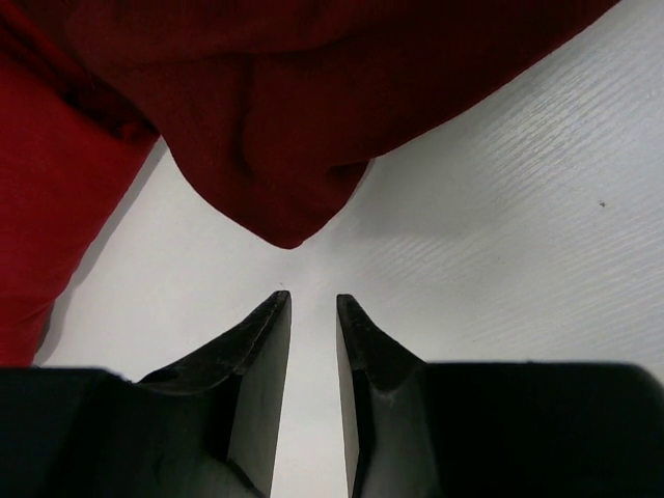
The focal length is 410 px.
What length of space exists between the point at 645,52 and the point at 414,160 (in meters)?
0.073

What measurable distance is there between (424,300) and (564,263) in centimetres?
5.7

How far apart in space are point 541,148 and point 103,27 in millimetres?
143

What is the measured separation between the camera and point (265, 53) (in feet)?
0.401

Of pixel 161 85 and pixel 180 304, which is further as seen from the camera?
pixel 180 304

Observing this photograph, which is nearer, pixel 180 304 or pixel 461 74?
pixel 461 74

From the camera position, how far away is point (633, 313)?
15.8cm

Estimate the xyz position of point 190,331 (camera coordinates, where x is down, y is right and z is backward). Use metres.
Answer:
(0.044, -0.080, -0.235)

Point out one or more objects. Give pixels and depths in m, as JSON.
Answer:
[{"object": "red shirt", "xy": [52, 208], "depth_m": 0.163}]

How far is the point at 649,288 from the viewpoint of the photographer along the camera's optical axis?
151mm

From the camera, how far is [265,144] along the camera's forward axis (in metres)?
0.136

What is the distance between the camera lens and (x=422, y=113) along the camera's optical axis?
0.119m

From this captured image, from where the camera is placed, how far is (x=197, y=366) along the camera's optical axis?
0.264ft

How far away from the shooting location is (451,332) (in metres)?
0.186

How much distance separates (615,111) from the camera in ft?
0.412

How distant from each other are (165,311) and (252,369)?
15.8cm

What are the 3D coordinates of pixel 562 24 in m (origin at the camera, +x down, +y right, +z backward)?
(-0.059, 0.060, -0.102)
